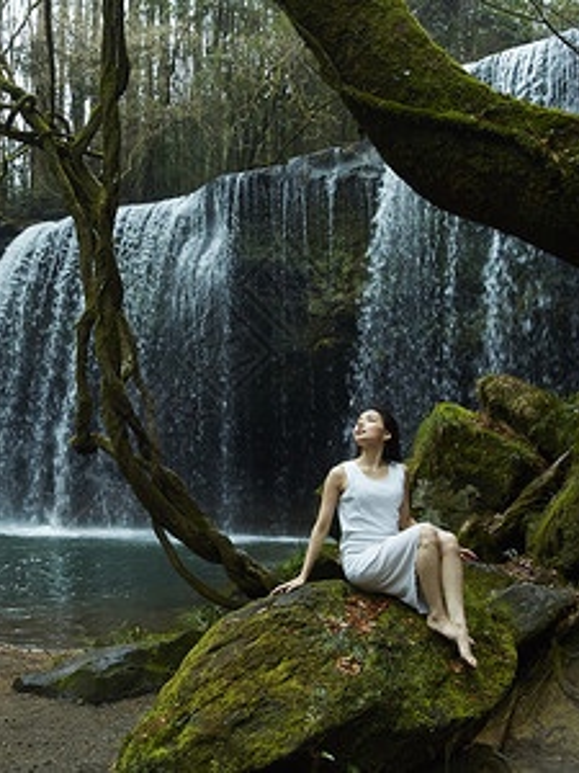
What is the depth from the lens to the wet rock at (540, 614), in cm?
374.6
